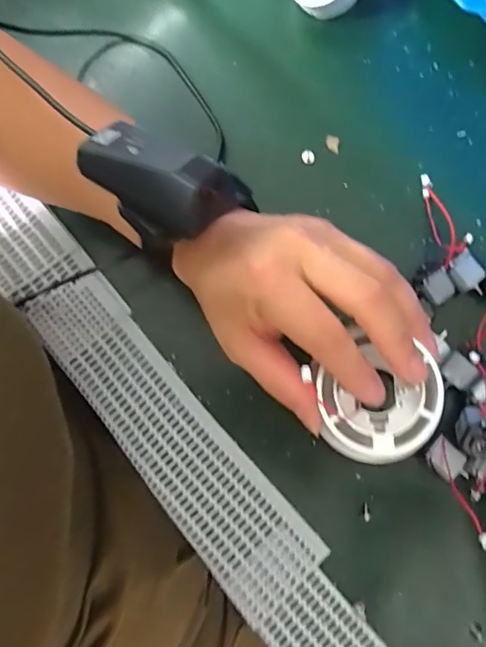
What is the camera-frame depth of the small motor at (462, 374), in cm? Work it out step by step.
Edge pixels: (443, 359), (474, 384)
True span across the line of sight ~ 2.2 cm
Span in the image = sqrt((474 - 443)**2 + (384 - 359)**2) = 40 px
Focal length ~ 500 px
Distance = focal length * true span / span in the image = 500 * 2.2 / 40 = 27.5 cm
